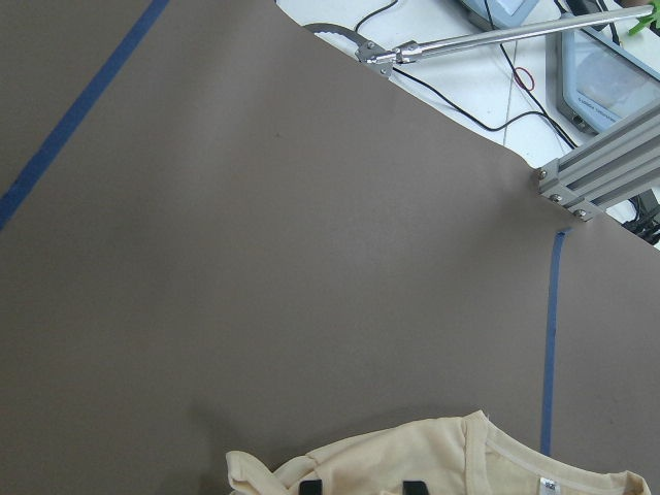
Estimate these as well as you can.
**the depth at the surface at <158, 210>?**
11.9 inches

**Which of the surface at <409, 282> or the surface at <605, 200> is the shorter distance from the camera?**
The surface at <409, 282>

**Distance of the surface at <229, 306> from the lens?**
11.8 inches

